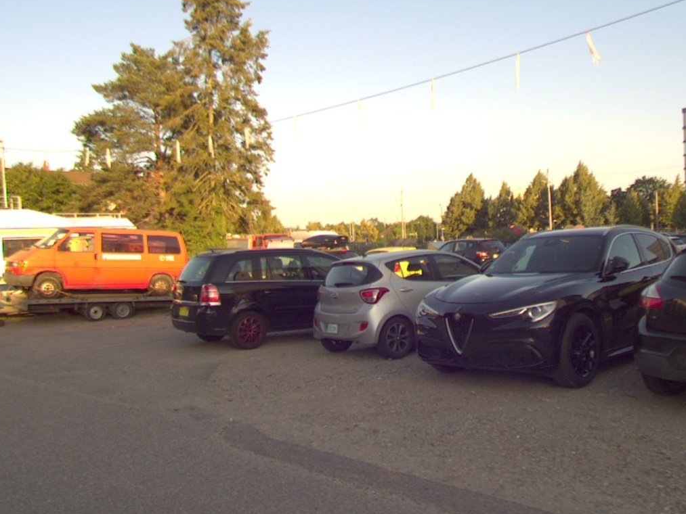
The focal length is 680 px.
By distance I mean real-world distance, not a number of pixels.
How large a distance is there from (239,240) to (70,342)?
96.1 ft

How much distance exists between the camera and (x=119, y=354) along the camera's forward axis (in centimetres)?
1168

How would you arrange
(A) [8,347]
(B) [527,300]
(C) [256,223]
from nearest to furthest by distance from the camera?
(B) [527,300], (A) [8,347], (C) [256,223]

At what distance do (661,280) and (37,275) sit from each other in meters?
16.1

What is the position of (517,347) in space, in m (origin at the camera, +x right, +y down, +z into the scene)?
(1.66, 0.84, 6.31)

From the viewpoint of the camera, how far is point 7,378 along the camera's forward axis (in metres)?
9.48

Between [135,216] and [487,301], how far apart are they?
145 ft

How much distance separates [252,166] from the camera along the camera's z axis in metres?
43.9

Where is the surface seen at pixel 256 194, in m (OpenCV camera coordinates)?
(-5.53, -3.94, 44.02)

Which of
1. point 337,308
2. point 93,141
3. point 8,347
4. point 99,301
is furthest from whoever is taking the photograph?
point 93,141

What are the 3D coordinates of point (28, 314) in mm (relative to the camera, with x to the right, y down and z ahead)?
(-7968, 1422, 17831)

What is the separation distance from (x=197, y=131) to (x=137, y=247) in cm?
2773

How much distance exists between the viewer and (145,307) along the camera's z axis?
1952 cm

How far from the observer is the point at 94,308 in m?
18.3

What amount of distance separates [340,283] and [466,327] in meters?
4.02

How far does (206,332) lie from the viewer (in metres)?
11.0

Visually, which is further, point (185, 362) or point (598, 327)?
point (185, 362)

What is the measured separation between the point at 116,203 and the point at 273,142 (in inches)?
472

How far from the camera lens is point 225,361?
1024cm

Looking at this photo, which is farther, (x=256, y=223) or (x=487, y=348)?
(x=256, y=223)

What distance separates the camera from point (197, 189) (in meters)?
45.8

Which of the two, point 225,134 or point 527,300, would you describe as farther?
point 225,134

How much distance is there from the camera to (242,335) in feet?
36.6
